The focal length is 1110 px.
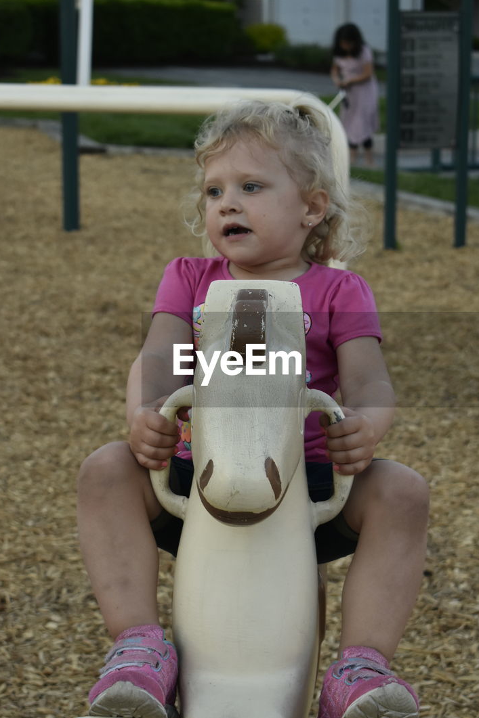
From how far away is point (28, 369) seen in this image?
404 cm

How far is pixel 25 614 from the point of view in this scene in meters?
2.34

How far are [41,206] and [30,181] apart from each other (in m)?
1.08

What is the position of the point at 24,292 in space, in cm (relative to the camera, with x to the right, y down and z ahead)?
(-100, -31, 511)

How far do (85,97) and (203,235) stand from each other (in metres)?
1.80

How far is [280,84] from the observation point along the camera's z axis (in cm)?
1940

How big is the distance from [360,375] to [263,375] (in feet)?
1.31

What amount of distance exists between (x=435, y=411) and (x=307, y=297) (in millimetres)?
2100

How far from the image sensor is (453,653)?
2198 mm

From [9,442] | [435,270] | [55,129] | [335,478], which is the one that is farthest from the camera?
[55,129]

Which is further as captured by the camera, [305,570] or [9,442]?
[9,442]

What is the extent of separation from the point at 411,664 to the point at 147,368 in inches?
36.9

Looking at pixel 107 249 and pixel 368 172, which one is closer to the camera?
pixel 107 249

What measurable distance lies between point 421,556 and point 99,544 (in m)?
0.42

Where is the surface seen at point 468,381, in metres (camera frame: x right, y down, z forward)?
(0.81, 0.08, 3.93)

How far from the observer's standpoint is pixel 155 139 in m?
10.9

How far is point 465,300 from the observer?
16.6 ft

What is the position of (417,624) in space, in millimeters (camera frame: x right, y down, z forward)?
(373, 556, 2320)

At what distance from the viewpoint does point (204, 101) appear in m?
3.39

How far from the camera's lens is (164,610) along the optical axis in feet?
7.79

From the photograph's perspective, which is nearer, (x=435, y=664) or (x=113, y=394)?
(x=435, y=664)

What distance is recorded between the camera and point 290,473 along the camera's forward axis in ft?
4.03

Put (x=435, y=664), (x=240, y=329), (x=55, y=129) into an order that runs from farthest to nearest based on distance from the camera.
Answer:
(x=55, y=129) > (x=435, y=664) > (x=240, y=329)
